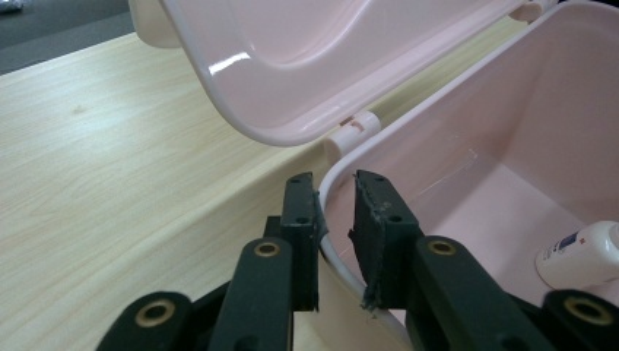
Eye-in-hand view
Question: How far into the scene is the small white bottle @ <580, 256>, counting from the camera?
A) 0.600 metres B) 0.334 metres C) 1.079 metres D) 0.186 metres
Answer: D

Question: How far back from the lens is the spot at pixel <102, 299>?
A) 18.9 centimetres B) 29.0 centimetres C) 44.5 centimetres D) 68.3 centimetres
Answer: A

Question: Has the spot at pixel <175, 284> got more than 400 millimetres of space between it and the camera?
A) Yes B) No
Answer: B

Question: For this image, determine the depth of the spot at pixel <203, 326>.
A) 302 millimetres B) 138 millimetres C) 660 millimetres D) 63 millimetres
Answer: D

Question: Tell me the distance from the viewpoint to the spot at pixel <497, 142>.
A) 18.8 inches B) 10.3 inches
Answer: B

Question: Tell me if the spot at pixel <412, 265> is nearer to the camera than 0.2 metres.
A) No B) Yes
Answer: B

